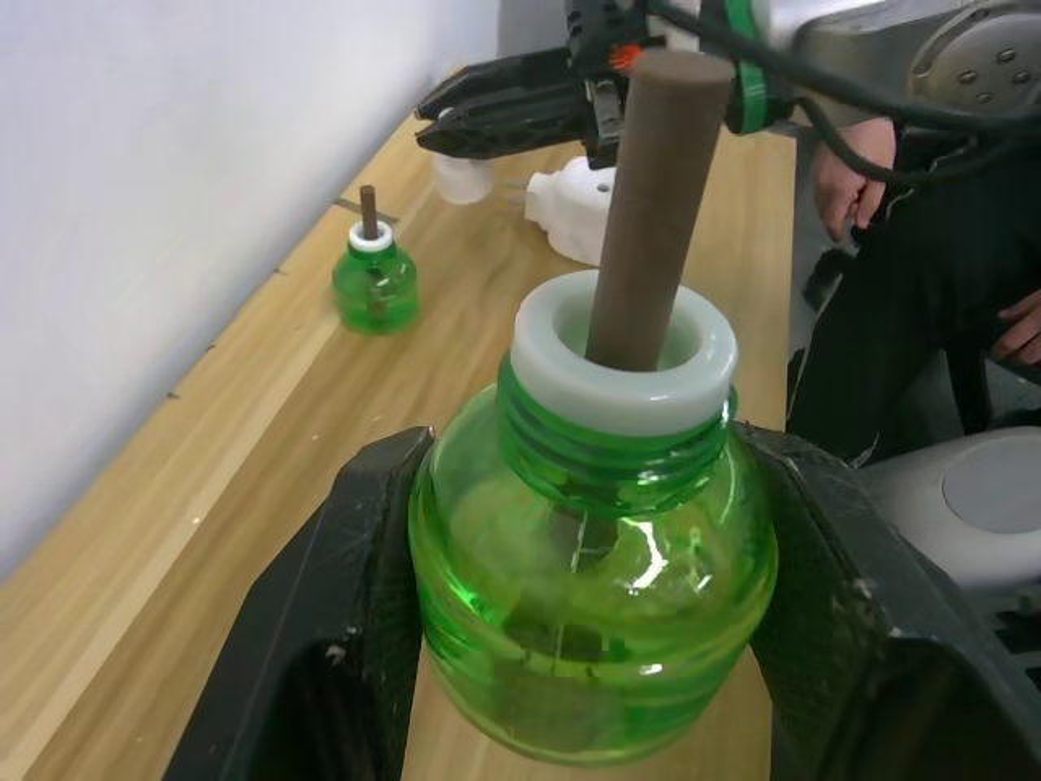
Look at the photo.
<question>Of the mosquito repellent heater and the green bottle @ column 586, row 617, is the mosquito repellent heater the one that isn't nearer the camera?</question>
<answer>yes</answer>
<question>Flicking between left and right images of a stereo camera here, which would appear to jump less: the green bottle @ column 586, row 617 or the small white cap @ column 462, row 176?</question>
<answer>the small white cap</answer>
